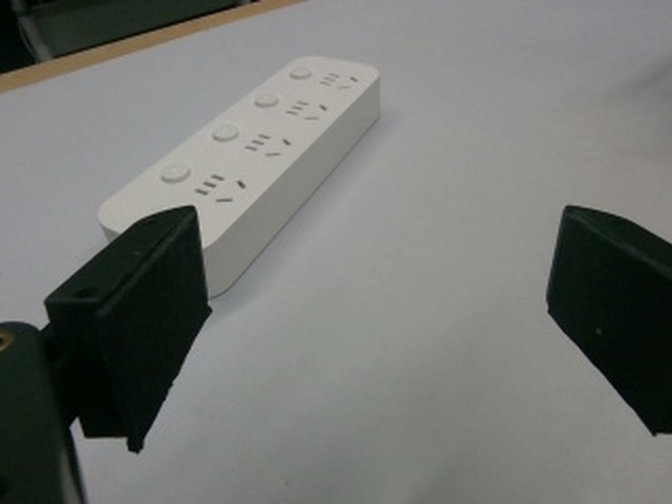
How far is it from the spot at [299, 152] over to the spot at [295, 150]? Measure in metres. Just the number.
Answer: 0.003
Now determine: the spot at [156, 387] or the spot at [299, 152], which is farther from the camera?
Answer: spot at [299, 152]
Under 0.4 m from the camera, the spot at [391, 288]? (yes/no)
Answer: Yes.
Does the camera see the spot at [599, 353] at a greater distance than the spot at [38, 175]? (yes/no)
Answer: No.
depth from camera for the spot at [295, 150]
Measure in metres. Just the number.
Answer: 0.246
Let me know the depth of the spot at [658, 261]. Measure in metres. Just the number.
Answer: 0.075
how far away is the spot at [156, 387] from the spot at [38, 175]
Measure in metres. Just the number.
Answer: 0.276
